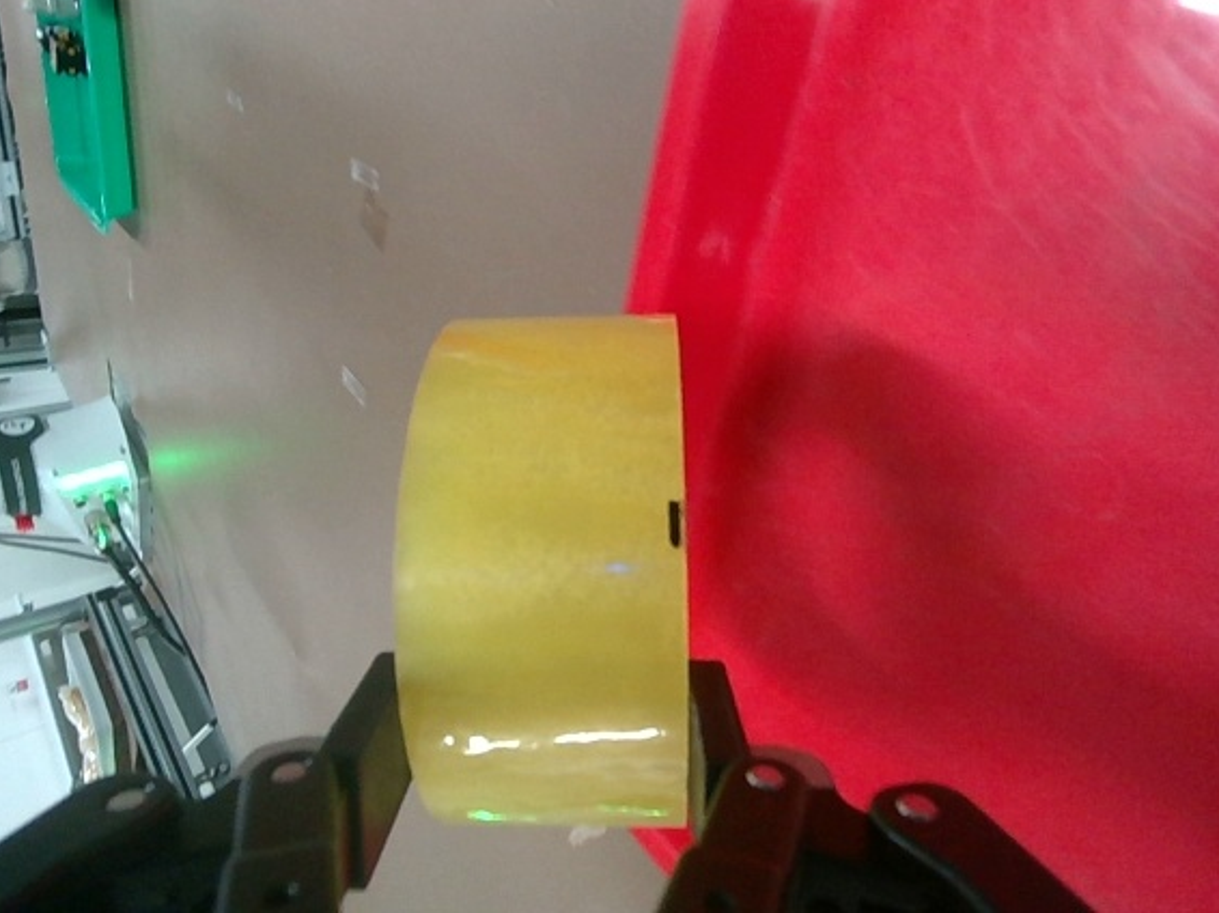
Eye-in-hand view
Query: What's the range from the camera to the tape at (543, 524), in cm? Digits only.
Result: 13.6
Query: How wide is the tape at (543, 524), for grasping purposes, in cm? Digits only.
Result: 4.7
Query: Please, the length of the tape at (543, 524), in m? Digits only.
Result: 0.094
